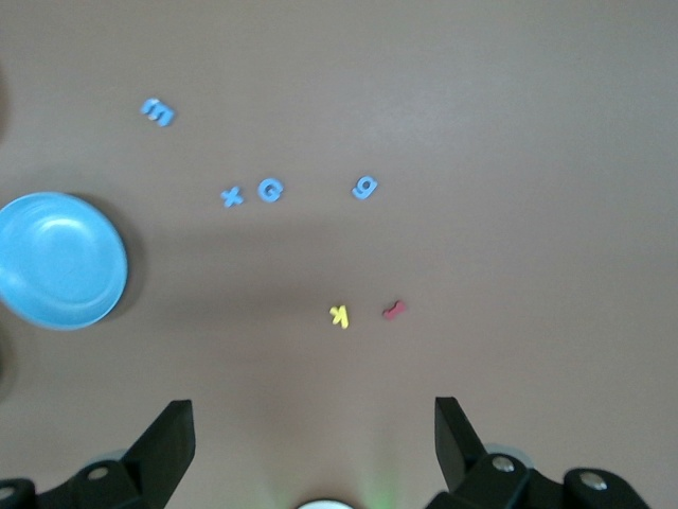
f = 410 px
[request] Check whether the distance from the camera to the point at [425, 173] exceeds 100 cm.
[reply] No.
[request] Depth estimate for the point at [58, 493], please. I need it in cm.
[reply] 10.4
[request] how much further back is the point at [397, 367] compared to the point at [138, 101]
I need it in cm.
[reply] 8.6
[request] Where along the depth axis is the point at [284, 306], counting from the camera? I need it in cm.
[reply] 61.8
[request] Let me know the depth of the point at [337, 293]. I need it in cm.
[reply] 61.3
[request] How far does the point at [262, 171] lie from the point of view of this shot? I need it in cm.
[reply] 57.4
